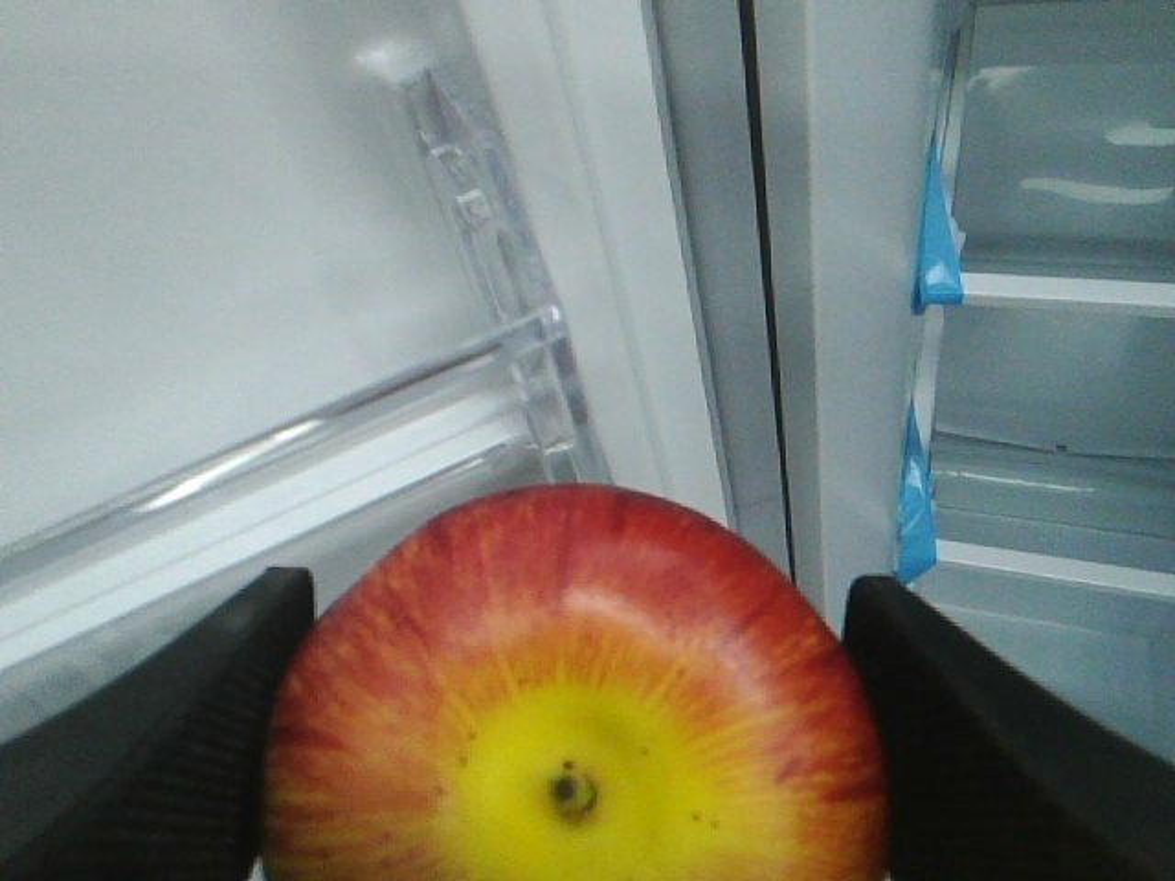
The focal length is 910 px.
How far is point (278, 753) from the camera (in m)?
0.094
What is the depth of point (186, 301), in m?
0.210
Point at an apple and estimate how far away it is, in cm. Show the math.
Location: (573, 687)
Edges: (283, 682), (858, 682)
Size in pixels = 858 - 283 = 575 px
True size ~ 6.2 cm
Distance from the camera = focal length * true size / size in pixels = 910 * 6.2 / 575 = 9.8 cm
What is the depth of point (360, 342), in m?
0.232
